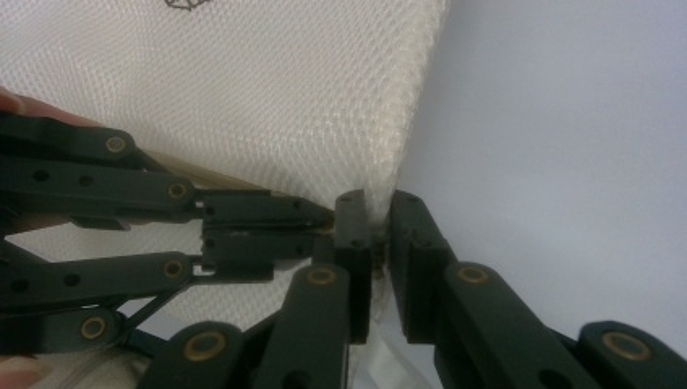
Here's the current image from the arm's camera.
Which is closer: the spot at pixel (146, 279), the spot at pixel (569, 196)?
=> the spot at pixel (146, 279)
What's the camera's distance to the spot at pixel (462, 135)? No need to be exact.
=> 6 inches
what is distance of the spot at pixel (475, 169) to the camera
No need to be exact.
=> 6 inches
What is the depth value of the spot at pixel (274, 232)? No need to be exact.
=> 5 inches
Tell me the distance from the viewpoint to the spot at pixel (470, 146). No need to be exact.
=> 6 inches
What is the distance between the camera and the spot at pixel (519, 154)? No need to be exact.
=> 6 inches
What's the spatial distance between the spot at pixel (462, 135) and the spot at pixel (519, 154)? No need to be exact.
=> 1 inch
